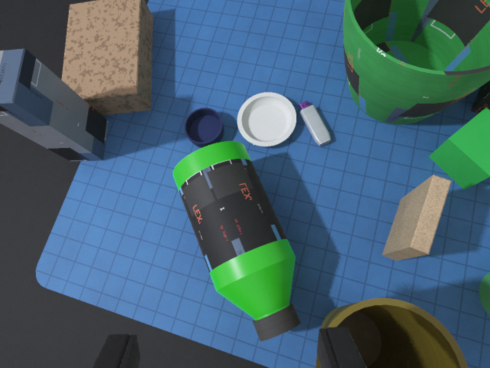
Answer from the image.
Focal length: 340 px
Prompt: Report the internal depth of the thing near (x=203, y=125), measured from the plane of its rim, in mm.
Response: 11 millimeters.

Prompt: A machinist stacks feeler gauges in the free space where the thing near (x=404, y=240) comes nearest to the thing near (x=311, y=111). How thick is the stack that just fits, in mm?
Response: 72 millimeters.

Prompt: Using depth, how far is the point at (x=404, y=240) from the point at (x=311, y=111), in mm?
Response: 133 millimeters.

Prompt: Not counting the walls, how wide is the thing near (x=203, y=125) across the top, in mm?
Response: 31 millimeters.

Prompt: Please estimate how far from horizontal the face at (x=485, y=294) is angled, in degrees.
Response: 90 degrees.

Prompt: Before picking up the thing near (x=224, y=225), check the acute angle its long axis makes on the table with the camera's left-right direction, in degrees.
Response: 67 degrees.

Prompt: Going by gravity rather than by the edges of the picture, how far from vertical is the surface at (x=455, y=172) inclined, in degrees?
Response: 0 degrees.

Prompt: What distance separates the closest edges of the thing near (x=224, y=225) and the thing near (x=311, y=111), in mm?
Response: 61 millimeters.

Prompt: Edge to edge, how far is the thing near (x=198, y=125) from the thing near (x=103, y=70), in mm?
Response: 43 millimeters.

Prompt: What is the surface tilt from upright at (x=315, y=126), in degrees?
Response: 89 degrees.

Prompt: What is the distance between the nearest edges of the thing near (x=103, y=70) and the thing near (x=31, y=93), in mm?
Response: 4 millimeters.

